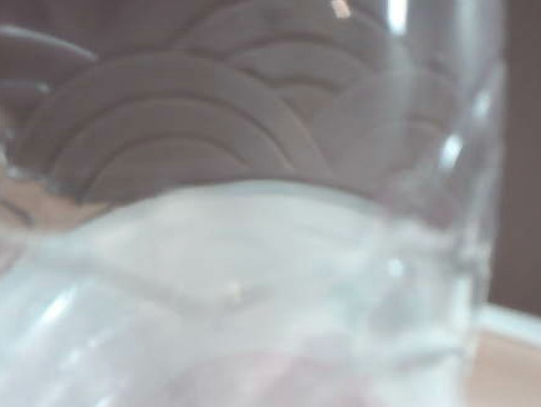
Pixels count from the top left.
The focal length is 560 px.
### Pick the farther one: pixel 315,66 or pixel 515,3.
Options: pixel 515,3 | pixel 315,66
pixel 315,66

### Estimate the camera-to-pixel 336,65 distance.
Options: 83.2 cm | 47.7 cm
47.7 cm

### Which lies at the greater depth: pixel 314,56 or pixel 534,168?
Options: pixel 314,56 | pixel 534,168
pixel 314,56

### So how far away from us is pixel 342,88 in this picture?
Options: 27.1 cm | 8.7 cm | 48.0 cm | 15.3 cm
48.0 cm

